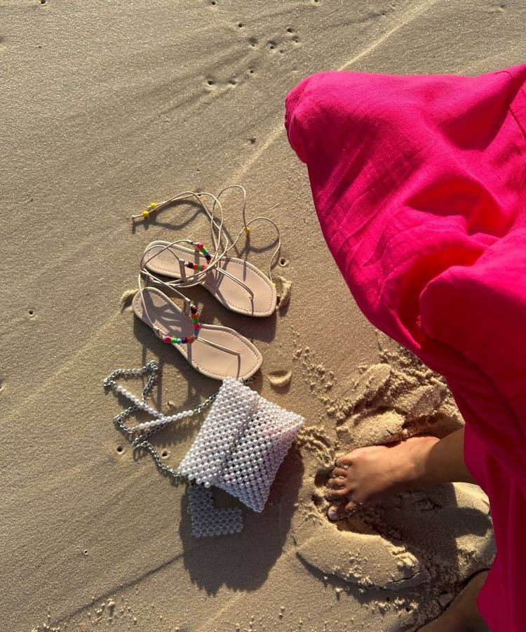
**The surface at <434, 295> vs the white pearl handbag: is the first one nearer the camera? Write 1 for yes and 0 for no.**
1

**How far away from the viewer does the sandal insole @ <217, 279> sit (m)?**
1.16

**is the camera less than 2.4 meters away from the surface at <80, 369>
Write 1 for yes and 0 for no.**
1

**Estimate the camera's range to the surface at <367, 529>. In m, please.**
1.13

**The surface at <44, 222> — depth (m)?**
1.18

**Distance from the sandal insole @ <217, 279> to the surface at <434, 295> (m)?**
0.53

